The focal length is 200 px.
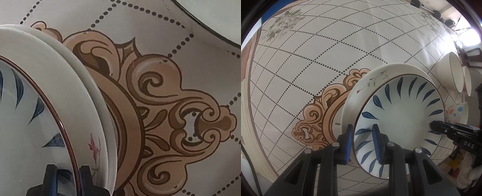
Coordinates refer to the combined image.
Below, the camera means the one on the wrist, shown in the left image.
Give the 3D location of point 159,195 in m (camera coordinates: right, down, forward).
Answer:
(0.035, 0.075, 0.143)

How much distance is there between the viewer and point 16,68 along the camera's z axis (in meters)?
0.098

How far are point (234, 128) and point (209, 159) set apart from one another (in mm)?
31

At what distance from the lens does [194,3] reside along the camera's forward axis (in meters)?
0.129

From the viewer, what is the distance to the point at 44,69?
101 mm

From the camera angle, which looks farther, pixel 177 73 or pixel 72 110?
pixel 177 73

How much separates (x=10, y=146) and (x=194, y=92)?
0.456ft

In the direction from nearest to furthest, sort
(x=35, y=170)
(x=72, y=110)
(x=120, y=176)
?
(x=72, y=110) → (x=35, y=170) → (x=120, y=176)

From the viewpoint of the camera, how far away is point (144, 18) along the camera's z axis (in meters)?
0.137

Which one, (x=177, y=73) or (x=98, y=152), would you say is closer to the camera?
(x=98, y=152)

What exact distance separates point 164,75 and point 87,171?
0.083 m

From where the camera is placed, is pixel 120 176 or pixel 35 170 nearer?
pixel 35 170

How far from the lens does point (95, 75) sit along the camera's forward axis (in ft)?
0.476

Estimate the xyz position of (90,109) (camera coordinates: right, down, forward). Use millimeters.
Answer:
(-16, 6, 101)

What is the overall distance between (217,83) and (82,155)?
0.105 m

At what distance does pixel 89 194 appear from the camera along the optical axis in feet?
0.269

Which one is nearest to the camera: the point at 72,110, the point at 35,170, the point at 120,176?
the point at 72,110

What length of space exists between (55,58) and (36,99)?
3.0cm

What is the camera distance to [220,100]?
132 mm

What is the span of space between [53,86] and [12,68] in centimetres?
2.8

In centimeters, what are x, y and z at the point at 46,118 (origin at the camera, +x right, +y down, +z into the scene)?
(-4.5, 1.2, 11.3)

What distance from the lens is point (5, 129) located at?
0.406 ft

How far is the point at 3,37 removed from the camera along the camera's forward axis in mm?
107
